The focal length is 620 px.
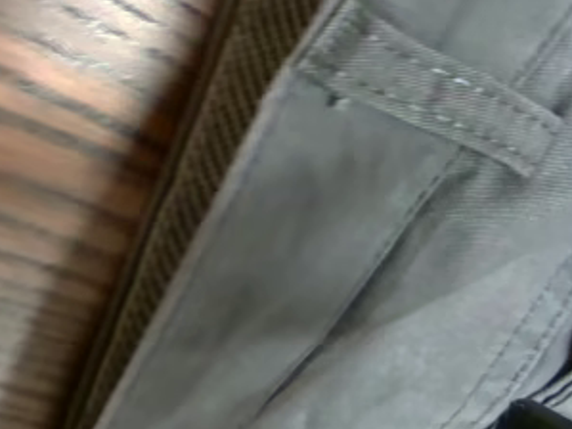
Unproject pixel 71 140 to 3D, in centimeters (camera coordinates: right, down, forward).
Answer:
(-3.5, -1.2, 9.8)

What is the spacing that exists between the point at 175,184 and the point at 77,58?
0.027 metres

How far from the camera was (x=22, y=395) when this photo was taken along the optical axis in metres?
0.112

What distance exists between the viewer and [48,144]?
3.79 inches

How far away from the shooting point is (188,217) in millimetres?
106

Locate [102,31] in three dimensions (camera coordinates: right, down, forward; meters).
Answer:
(-0.029, -0.028, 0.093)

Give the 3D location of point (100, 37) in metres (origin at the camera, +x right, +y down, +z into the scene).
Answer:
(-0.029, -0.028, 0.093)

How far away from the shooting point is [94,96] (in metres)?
0.097

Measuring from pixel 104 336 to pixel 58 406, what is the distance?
0.060 ft

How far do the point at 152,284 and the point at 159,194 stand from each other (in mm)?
16

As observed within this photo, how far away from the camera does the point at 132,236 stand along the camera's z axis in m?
0.109

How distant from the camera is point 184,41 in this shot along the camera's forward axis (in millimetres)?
99

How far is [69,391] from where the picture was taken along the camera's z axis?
0.116 meters

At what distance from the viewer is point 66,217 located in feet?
0.336

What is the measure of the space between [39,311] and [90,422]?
0.024 meters

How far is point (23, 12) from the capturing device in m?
0.087

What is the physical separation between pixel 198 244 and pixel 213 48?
3.3 centimetres
